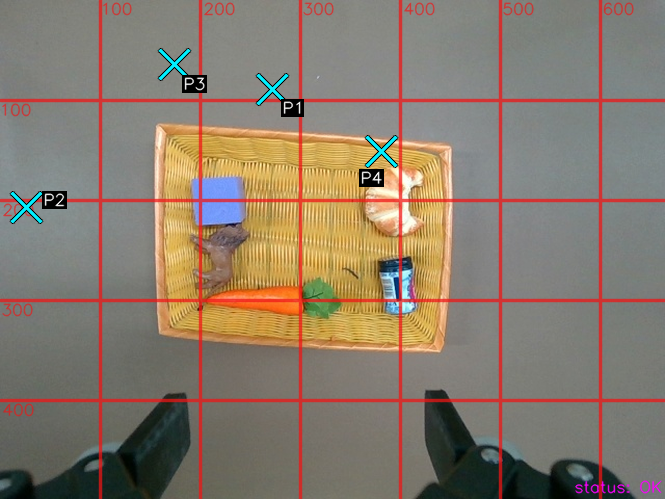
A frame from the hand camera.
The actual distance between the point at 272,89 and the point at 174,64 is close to 14.6 cm.
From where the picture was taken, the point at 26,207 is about 57.8 cm away.
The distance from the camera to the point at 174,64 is 57.3 cm.
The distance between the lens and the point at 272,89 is 58.0 cm.
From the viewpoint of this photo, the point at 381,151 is 53.2 cm away.
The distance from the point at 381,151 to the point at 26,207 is 51.6 cm.
